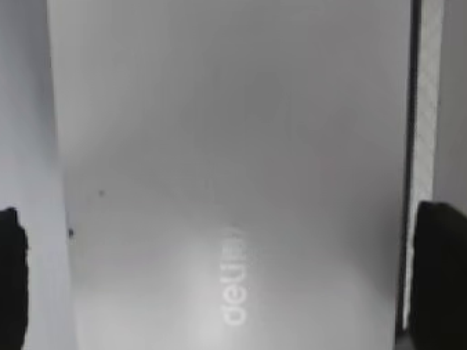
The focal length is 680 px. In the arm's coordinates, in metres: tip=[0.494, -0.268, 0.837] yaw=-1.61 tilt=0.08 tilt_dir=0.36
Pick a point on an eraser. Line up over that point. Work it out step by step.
Eraser: pixel (232, 162)
Going straight down, the gripper lands at: (216, 238)
Gap right in the picture ≈ 0.002 m
Gap up in the picture ≈ 0.015 m
Picture right, in the arm's axes = (cos(yaw), sin(yaw)) = (cos(-1.61), sin(-1.61)) = (-0.039, -0.999)
Picture up, in the arm's axes = (-sin(yaw), cos(yaw)) = (0.999, -0.039)
Move = gap right × picture right + gap up × picture up = 0.002 × (-0.039, -0.999) + 0.015 × (0.999, -0.039) = (0.015, -0.003) m
Target = tip + move = (0.494, -0.268) + (0.015, -0.003) = (0.509, -0.271) m
Length of the move = √(0.015² + (-0.003)²) = 0.015 m
Lined up before moving (within 0.02 m)? 0.015 < 0.02, so yes
